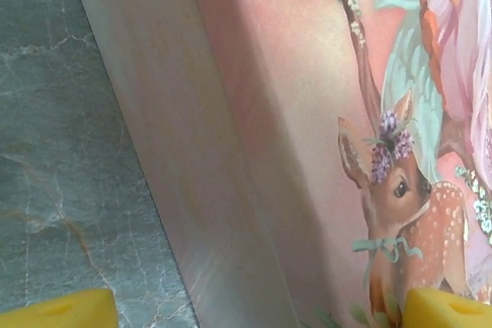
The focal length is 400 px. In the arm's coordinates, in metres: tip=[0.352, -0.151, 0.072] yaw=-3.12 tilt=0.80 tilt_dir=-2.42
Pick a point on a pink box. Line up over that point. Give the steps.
Pink box: pixel (354, 135)
Going straight down, the gripper lands at: (257, 308)
Error right in the image ≈ 0.008 m
Error up in the image ≈ 0.039 m
Image right, in the arm's axes = (cos(yaw), sin(yaw)) = (cos(-3.12), sin(-3.12)) = (-1.000, -0.022)
Image up, in the arm's axes = (-sin(yaw), cos(yaw)) = (0.022, -1.000)
Move = error right · image right + error up · image up = 0.008 · (-1.000, -0.022) + 0.039 · (0.022, -1.000) = (-0.007, -0.039) m
Goal = tip + move = (0.352, -0.151) + (-0.007, -0.039) = (0.345, -0.190) m
Distance to move = √((-0.007)² + (-0.039)²) = 0.040 m
Lined up to begin with (within 0.02 m)? 0.040 ≥ 0.02, so no
